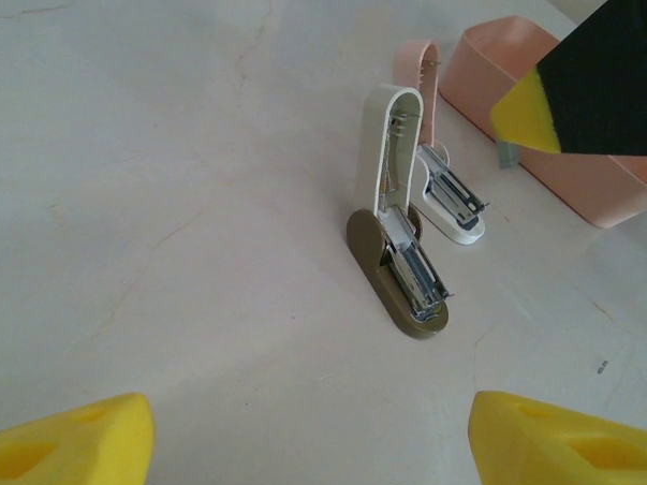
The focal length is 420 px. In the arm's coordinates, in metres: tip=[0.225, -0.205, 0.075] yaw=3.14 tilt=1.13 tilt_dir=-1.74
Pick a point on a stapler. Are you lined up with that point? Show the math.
Stapler: pixel (383, 228)
Where the gripper would land, going straight down: (248, 468)
Gap right in the image ≈ 0.049 m
Gap up in the image ≈ 0.098 m
Image right, in the arm's axes = (cos(yaw), sin(yaw)) = (cos(3.14), sin(3.14)) = (-1.000, 0.002)
Image up, in the arm's axes = (-sin(yaw), cos(yaw)) = (-0.002, -1.000)
Move = gap right · image right + gap up · image up = 0.049 · (-1.000, 0.002) + 0.098 · (-0.002, -1.000) = (-0.049, -0.098) m
Goal = tip + move = (0.225, -0.205) + (-0.049, -0.098) = (0.176, -0.303) m
Distance to move = √((-0.049)² + (-0.098)²) = 0.110 m
Lined up (within 0.02 m)? 0.110 ≥ 0.02, so no
